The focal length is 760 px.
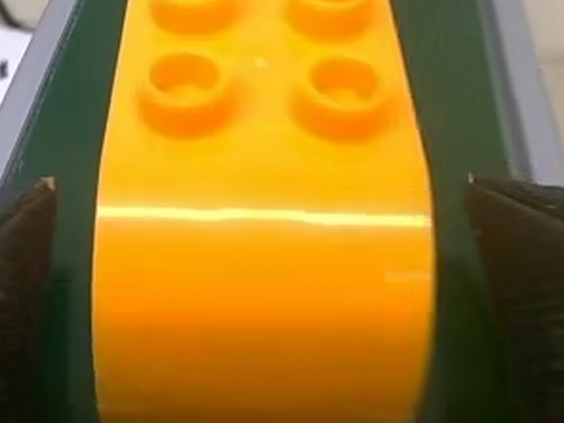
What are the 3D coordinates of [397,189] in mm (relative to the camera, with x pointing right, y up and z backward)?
(11, 2, -76)

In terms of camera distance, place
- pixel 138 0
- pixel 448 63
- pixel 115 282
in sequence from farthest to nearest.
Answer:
pixel 448 63 > pixel 138 0 > pixel 115 282

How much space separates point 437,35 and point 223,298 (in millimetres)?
92

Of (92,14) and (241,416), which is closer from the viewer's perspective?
(241,416)

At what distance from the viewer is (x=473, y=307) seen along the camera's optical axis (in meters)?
0.11

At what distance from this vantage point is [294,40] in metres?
0.09

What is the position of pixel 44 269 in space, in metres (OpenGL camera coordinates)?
(-0.031, -0.008, -0.098)

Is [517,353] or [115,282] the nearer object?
[115,282]

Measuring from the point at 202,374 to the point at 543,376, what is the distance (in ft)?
0.12

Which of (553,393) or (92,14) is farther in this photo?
(92,14)

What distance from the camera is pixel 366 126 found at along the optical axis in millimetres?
80

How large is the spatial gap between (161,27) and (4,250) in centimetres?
3.3

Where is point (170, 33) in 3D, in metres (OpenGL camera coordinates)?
(-0.014, 0.022, -0.090)

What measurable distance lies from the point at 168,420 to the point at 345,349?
20 mm

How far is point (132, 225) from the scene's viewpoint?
73 millimetres

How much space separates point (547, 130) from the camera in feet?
0.43

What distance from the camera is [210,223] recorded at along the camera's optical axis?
74 millimetres

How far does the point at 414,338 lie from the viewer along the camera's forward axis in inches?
2.93

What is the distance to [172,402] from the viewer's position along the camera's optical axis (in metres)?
0.08

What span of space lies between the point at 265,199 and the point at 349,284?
1.1 cm

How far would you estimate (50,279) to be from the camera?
0.11 m

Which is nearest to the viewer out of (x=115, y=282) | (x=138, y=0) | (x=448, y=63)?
(x=115, y=282)
